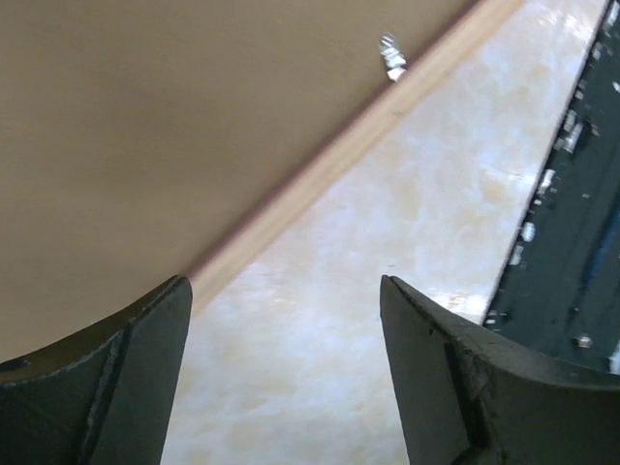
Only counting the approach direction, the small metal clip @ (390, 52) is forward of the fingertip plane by 118 mm.
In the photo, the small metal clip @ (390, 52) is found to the right of the gripper.
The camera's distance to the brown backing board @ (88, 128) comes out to 194 mm.
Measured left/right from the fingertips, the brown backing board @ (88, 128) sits 92 mm to the left.
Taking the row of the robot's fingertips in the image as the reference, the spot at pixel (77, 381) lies below it.
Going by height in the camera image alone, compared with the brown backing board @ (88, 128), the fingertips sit lower.
